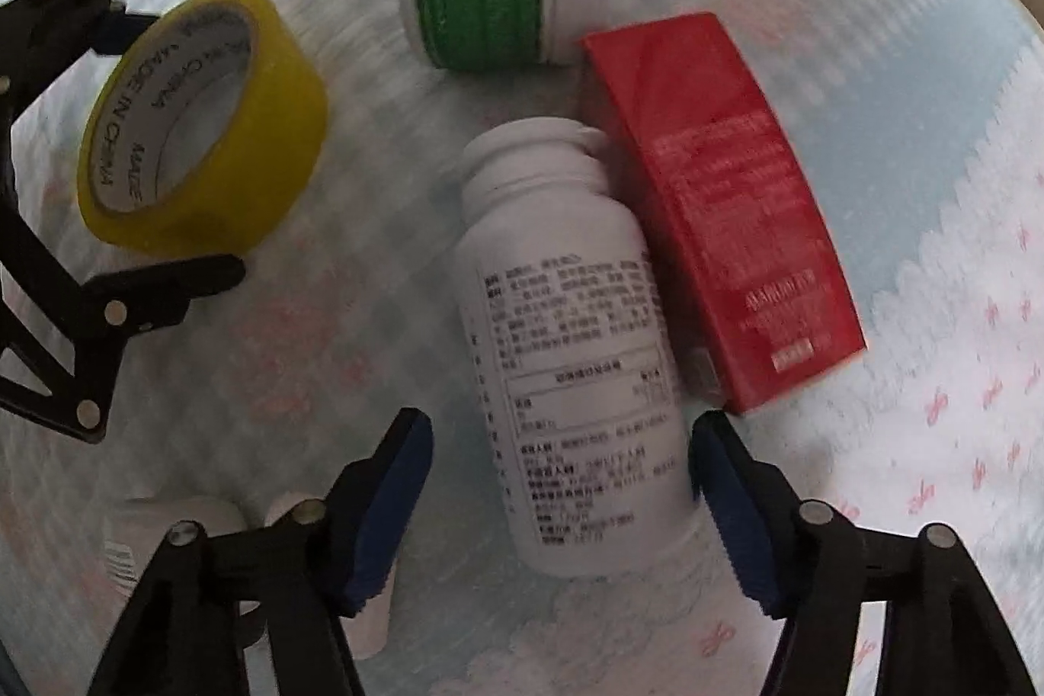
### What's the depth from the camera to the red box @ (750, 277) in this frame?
roughly 90 millimetres

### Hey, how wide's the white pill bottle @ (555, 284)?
roughly 41 millimetres

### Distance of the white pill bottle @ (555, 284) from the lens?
roughly 91 millimetres

